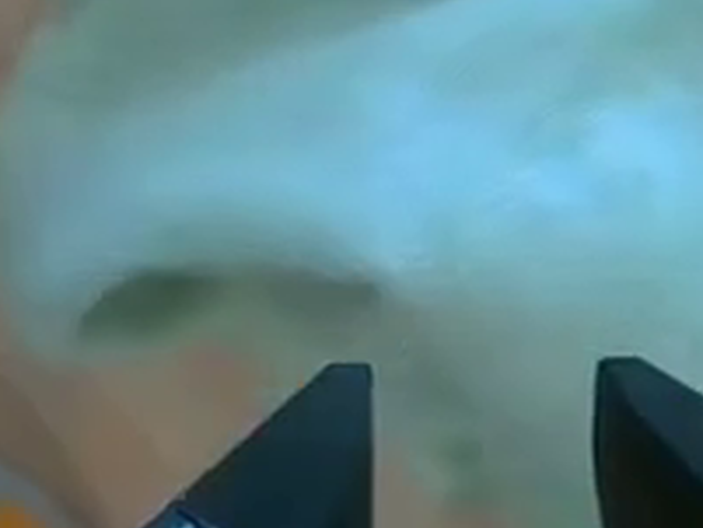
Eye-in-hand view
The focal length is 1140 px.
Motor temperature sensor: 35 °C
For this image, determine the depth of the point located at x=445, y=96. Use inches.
Roughly 6.6 inches from the viewpoint.

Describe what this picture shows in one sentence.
A blurry close-up of a pale blue-green surface with a dark shadowed patch, a tan area at the lower left, and two dark gripper fingers at the bottom.

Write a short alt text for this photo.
Blurry wrist-camera view of a pale, bluish surface behind two dark gripper fingers.

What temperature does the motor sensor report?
The motor sensor reports 35 °C.

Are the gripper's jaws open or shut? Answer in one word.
Open

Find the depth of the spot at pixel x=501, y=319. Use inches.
Around 6.5 inches.

